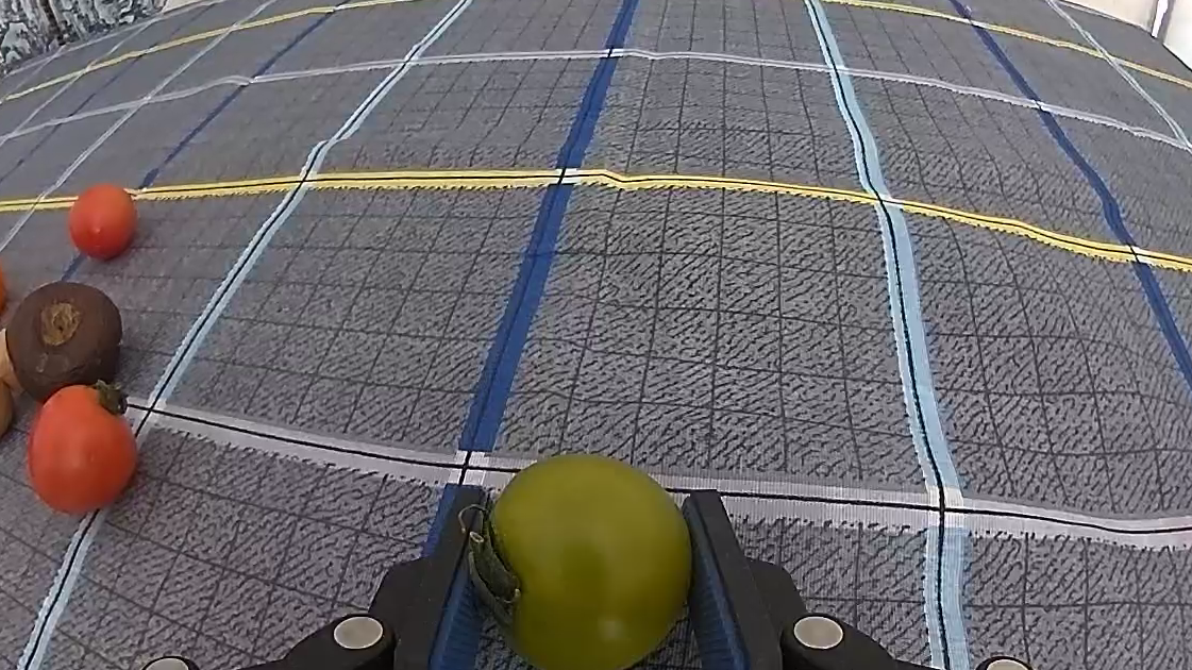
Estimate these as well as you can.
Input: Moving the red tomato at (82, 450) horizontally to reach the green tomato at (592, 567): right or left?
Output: Right.
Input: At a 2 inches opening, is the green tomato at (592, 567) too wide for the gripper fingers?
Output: No.
